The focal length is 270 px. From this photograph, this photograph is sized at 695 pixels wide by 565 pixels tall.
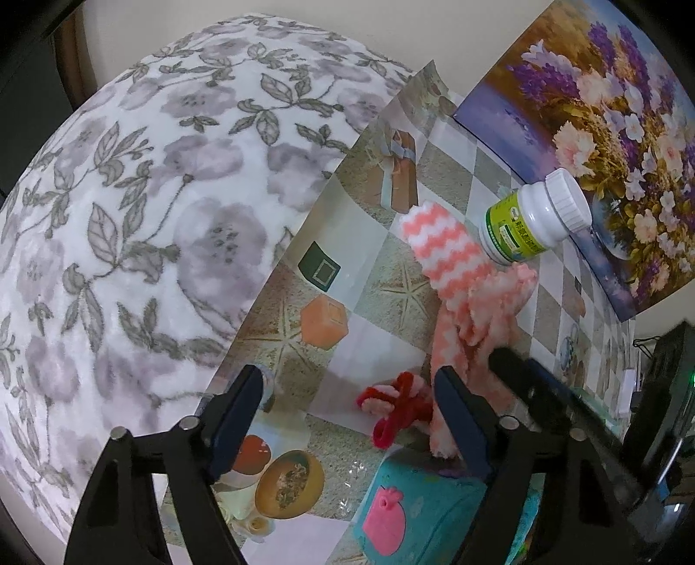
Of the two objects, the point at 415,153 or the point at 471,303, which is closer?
the point at 471,303

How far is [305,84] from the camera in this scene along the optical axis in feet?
0.66

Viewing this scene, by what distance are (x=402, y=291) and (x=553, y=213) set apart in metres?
0.13

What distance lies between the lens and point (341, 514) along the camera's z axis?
0.441 feet

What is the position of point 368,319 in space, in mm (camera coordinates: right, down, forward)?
(14, 13, 167)

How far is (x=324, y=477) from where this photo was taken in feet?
0.45

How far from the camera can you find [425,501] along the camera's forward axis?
0.10 metres

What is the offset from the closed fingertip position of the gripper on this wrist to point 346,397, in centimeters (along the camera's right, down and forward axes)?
(0.1, 2.4, 2.2)

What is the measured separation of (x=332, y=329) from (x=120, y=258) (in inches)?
5.77

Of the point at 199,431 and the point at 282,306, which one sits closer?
the point at 199,431

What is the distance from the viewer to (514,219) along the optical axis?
17.7 cm

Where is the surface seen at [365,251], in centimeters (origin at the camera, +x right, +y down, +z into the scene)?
(1.2, -3.0, 17.3)

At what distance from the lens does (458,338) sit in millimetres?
160

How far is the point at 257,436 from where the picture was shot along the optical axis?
0.13 meters

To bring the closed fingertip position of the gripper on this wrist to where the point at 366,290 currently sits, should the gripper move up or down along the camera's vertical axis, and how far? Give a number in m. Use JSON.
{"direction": "up", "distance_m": 0.039}

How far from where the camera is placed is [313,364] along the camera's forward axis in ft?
0.48

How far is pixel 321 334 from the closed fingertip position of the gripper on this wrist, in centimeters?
3.0

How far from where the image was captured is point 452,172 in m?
0.23

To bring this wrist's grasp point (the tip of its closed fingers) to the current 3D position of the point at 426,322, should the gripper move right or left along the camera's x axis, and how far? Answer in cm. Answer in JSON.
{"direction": "right", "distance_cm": 5.7}

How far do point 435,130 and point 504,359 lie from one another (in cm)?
24.6

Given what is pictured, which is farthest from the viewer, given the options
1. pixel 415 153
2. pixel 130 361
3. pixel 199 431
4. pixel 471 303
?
pixel 415 153

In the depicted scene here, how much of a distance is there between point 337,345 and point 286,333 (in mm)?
32

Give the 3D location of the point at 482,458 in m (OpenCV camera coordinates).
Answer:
(0.040, 0.047, 0.061)

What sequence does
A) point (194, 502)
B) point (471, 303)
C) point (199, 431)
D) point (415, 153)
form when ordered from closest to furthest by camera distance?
point (194, 502) → point (199, 431) → point (471, 303) → point (415, 153)

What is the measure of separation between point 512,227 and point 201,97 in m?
0.29

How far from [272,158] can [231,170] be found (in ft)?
0.10

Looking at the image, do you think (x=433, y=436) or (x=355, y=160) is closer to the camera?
(x=433, y=436)
